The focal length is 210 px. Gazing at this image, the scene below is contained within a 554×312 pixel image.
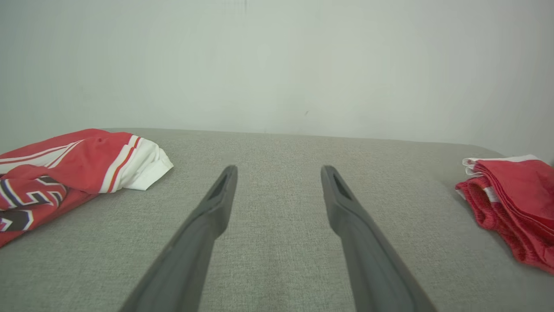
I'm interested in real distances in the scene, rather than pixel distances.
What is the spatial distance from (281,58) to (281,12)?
0.325ft

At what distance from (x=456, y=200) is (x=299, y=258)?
25.9cm

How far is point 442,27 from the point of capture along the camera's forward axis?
53.0 centimetres

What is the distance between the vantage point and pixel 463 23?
1.740 feet

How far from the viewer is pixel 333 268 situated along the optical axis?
18.8 centimetres

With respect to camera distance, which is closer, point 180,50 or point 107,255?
point 107,255

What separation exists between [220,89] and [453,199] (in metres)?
0.52

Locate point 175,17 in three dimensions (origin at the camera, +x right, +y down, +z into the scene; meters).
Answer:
(-0.223, -0.297, 0.454)

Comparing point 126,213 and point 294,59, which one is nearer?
point 126,213

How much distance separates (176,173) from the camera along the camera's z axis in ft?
0.92

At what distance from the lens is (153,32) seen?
46.3 centimetres

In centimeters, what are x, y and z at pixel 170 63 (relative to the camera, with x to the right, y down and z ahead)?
(-25.2, -21.1, 49.7)

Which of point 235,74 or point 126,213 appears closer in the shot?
point 126,213

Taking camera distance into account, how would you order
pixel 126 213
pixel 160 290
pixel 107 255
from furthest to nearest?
pixel 126 213, pixel 107 255, pixel 160 290

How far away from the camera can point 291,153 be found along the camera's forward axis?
35.8cm

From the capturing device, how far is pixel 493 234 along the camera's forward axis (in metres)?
0.24

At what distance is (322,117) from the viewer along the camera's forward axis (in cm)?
61.2

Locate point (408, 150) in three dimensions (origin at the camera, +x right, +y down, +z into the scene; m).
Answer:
(0.278, 0.000, 0.431)

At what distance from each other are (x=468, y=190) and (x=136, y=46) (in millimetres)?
683

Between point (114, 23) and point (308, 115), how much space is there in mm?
514

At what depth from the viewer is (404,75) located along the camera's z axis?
1.903 ft

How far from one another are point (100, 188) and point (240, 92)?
396mm

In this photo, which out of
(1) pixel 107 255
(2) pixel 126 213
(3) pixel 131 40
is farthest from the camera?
(3) pixel 131 40
